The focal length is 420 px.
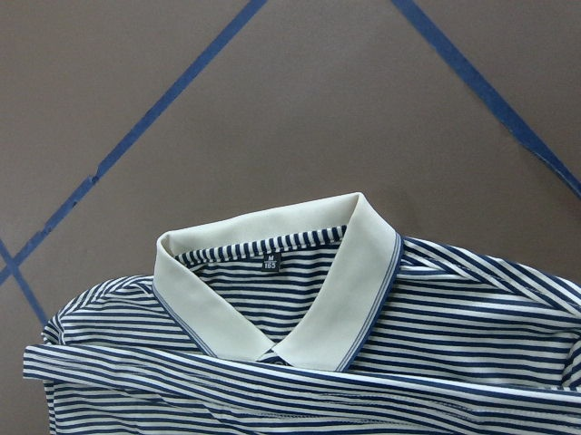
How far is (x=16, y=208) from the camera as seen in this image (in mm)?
386

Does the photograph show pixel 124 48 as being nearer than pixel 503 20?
No

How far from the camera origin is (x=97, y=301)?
0.348 meters

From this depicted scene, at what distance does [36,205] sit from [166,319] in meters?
0.167

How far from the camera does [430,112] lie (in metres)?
0.268

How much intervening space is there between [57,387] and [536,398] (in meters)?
0.359

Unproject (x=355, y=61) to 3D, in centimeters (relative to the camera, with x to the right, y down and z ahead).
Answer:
(4.3, -10.5, 28.3)

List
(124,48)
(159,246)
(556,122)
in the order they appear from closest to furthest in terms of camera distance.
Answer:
(556,122) < (159,246) < (124,48)

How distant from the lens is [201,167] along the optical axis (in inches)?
12.77

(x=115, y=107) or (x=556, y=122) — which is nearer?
(x=556, y=122)

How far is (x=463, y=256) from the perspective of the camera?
25.4 centimetres

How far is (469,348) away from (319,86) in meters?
0.196

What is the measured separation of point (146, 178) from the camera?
34.0cm

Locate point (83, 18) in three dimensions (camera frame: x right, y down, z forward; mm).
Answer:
(-178, -170, 358)

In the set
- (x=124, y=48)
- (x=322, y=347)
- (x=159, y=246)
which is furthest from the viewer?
(x=124, y=48)

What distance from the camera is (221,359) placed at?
30.3cm

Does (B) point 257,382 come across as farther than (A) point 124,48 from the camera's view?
No

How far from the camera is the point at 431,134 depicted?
0.880 ft

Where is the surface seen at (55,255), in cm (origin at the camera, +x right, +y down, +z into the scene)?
(-21.0, 3.5, 37.3)

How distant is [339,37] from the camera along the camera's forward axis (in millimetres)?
286

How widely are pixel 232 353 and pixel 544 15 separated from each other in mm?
298

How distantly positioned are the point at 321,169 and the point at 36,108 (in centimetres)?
27.1

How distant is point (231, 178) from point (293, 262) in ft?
0.265
